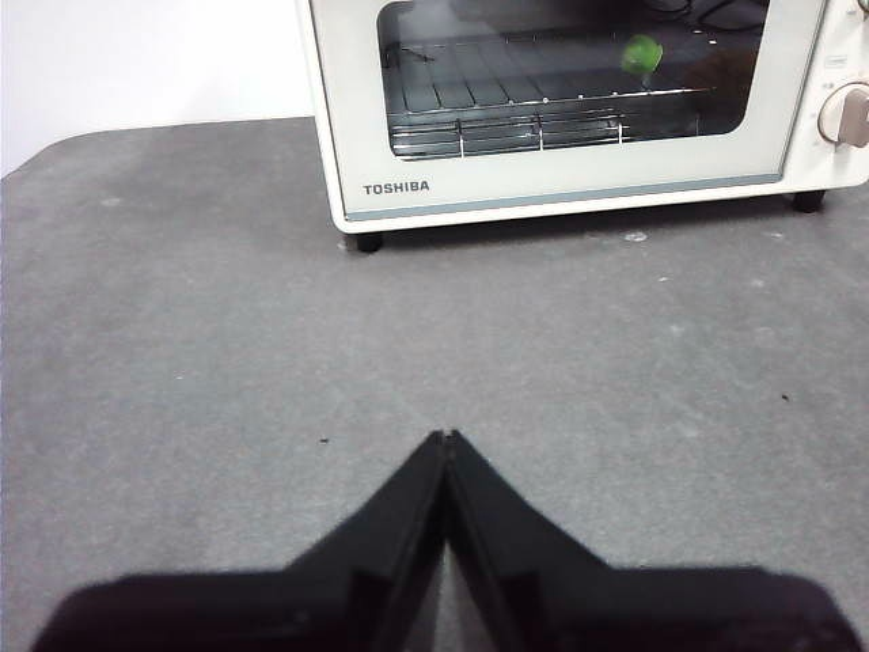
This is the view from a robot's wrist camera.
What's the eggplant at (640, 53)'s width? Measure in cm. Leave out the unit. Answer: 2.3
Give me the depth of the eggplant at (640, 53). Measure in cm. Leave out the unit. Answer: 36.5
